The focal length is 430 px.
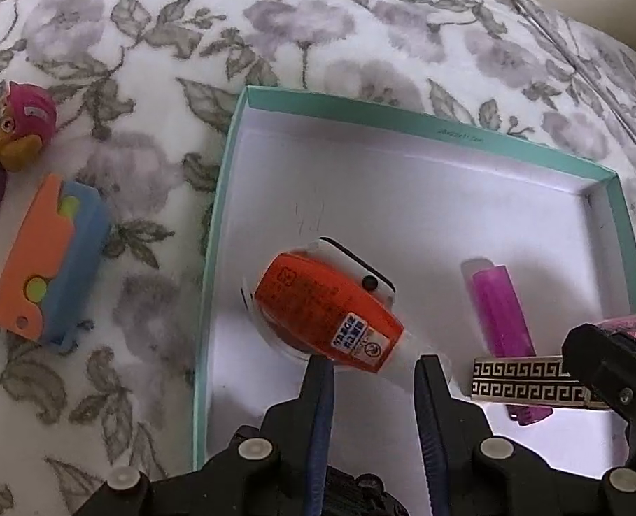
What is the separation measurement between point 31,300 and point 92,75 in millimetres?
131

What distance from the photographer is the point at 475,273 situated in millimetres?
199

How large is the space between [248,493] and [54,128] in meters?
0.192

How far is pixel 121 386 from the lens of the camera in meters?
0.158

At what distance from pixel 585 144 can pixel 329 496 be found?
288 mm

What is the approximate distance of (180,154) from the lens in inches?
7.77

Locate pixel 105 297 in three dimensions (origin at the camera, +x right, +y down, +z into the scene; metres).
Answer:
(-0.092, 0.017, 0.169)

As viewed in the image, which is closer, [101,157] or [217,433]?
[217,433]

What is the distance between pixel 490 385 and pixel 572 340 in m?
0.052

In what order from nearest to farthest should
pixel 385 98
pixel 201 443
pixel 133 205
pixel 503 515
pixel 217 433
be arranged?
pixel 503 515 < pixel 201 443 < pixel 217 433 < pixel 133 205 < pixel 385 98

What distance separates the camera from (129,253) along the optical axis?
177mm

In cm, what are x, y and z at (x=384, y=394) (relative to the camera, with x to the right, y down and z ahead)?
(2.7, 5.8, 17.5)

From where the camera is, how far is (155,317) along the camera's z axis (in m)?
0.170

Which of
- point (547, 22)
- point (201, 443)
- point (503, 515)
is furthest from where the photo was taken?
point (547, 22)

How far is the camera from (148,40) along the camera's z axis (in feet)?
0.711

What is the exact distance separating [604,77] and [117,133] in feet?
1.315

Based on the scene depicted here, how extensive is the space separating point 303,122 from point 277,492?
0.170m

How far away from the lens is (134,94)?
0.203 m

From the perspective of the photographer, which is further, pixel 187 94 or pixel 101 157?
pixel 187 94

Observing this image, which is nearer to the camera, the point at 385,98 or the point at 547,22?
the point at 385,98

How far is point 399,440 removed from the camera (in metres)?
0.169

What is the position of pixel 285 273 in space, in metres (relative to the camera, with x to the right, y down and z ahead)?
(-0.011, 0.005, 0.147)

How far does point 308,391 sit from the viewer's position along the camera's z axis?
0.102 meters
